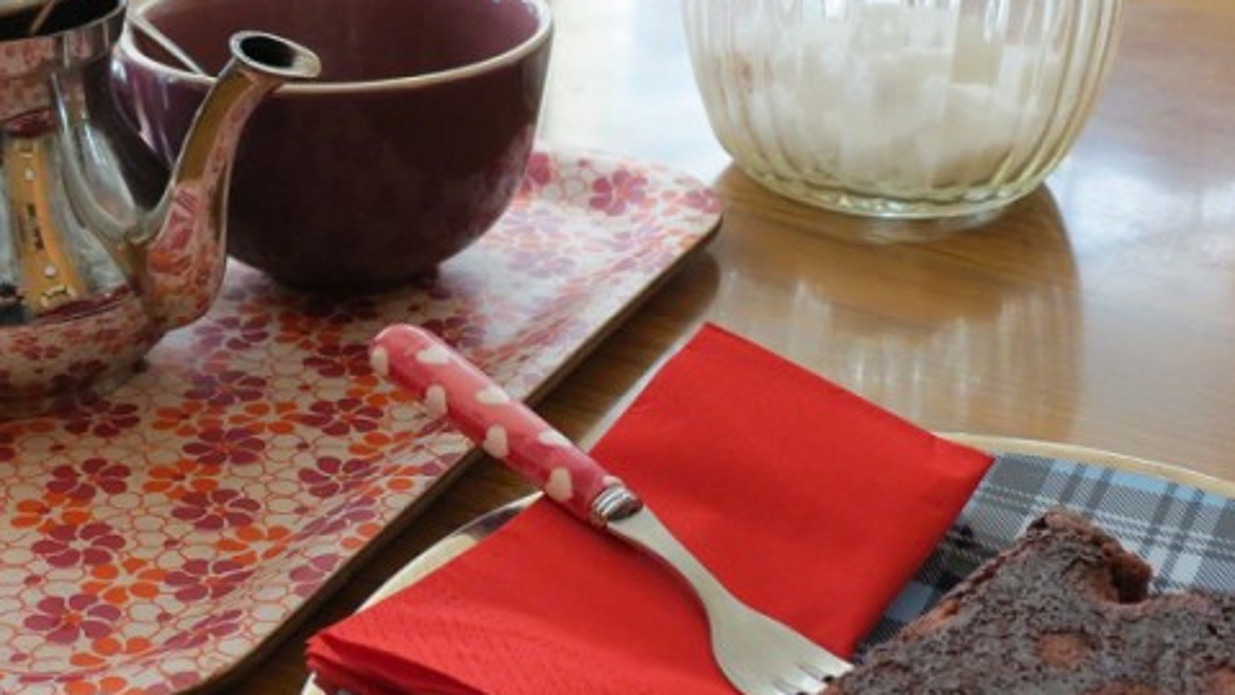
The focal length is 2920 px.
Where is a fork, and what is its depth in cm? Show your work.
Position in the image: (603, 505)
Edge pixels: (387, 330), (814, 691)
Span in pixels = √((814 − 387)² + (691 − 330)²) = 559 px
True span ≈ 14.1 cm
Depth = focal length × true span ÷ span in pixels = 2920 × 14.1 ÷ 559 = 73.7 cm
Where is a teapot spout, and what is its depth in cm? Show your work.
Position in the image: (209, 178)
Edge pixels: (155, 320), (268, 34)
Span in pixels = √((268 − 155)² + (320 − 34)²) = 308 px
True span ≈ 8.4 cm
Depth = focal length × true span ÷ span in pixels = 2920 × 8.4 ÷ 308 = 79.6 cm
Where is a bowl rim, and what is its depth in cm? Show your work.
Position in the image: (348, 88)
Edge pixels: (117, 42), (549, 21)
Span in pixels = √((549 − 117)² + (42 − 21)²) = 433 px
True span ≈ 12.9 cm
Depth = focal length × true span ÷ span in pixels = 2920 × 12.9 ÷ 433 = 87.0 cm
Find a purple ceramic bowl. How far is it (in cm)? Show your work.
Position in the image: (366, 111)
Edge pixels: (129, 101), (536, 117)
Span in pixels = √((536 − 129)² + (117 − 101)²) = 407 px
True span ≈ 12.0 cm
Depth = focal length × true span ÷ span in pixels = 2920 × 12.0 ÷ 407 = 86.1 cm
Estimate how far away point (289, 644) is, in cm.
72.9
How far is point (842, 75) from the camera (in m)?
0.927
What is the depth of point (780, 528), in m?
0.745
